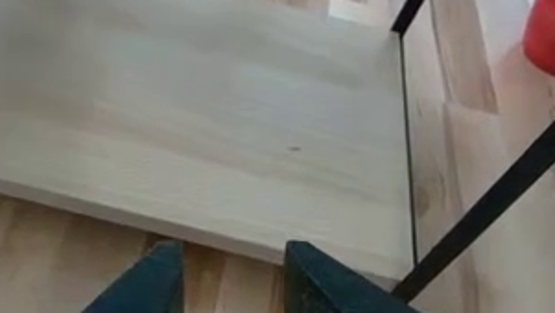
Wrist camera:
What's the camera's distance to pixel <159, 229> in meters? Return JSON. -> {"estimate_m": 0.282}
Report the depth value at pixel <122, 214>. (Unit: meters) Return JSON. -> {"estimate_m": 0.278}
In three-dimensional space, how far apart are pixel <165, 255> and pixel <122, 214> in meters? Return JSON. -> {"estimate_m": 0.190}
Depth estimate for pixel <87, 87>, please. (Unit: meters) Return JSON. -> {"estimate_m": 0.321}
camera to pixel <2, 30> distance pls
(Unit: meters) Return JSON. -> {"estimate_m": 0.333}
